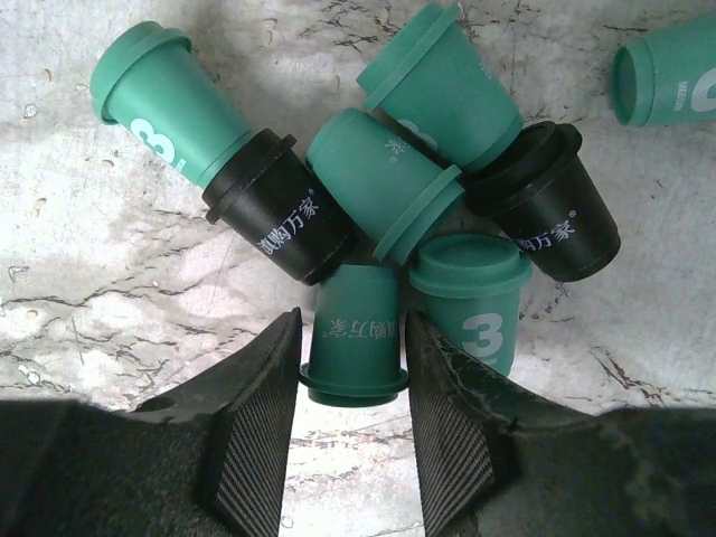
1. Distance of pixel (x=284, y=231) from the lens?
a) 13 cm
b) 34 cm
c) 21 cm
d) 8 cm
a
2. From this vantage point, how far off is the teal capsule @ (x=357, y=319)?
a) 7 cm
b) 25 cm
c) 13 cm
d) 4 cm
c
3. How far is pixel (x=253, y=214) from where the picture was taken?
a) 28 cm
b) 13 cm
b
